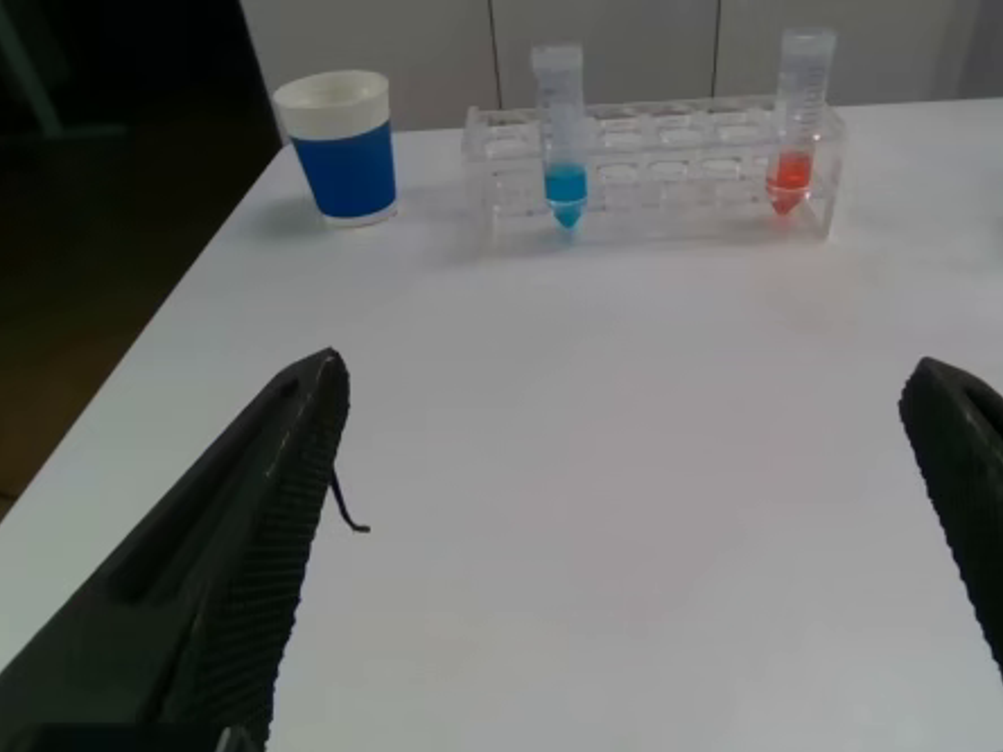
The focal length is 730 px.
est. length of the blue-sleeved cup at (330,102) (mm): 106
camera depth of the blue-sleeved cup at (330,102) (mm): 519
width of the blue-sleeved cup at (330,102) (mm): 63
